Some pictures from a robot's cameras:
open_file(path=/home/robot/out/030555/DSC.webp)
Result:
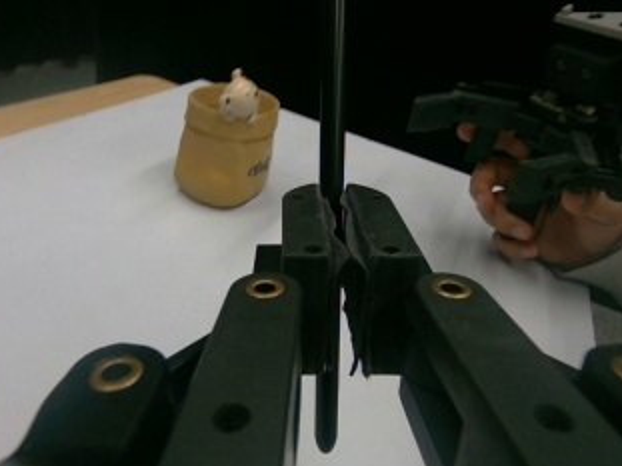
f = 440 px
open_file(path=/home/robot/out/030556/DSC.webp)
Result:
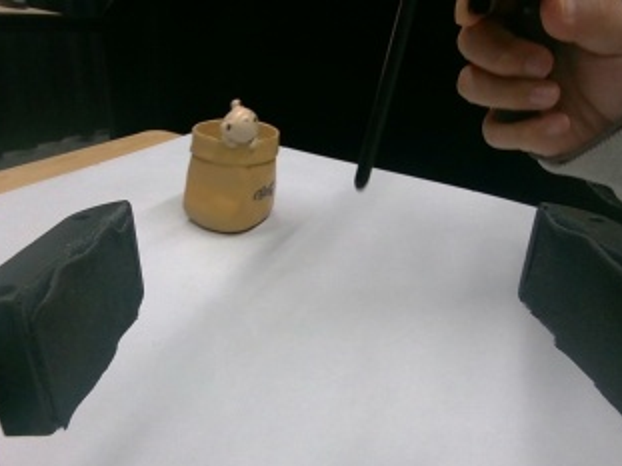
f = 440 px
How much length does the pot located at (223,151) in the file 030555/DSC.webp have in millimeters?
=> approximately 105 mm
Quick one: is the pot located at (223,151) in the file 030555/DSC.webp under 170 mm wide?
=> yes
